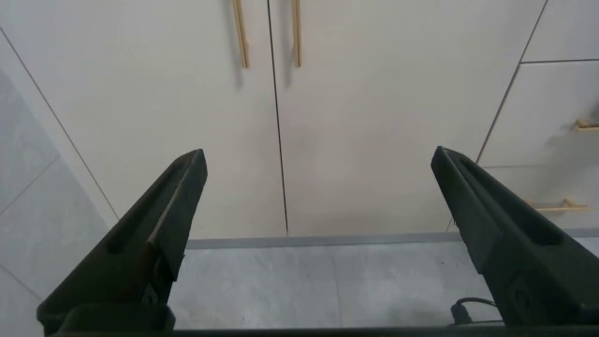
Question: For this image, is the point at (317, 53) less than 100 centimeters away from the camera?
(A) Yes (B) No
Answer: (A)

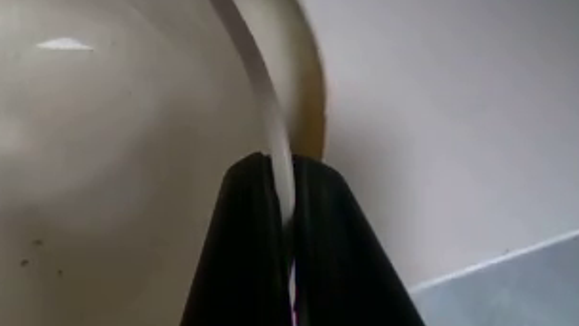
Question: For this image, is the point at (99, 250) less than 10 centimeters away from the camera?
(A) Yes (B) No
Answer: (B)

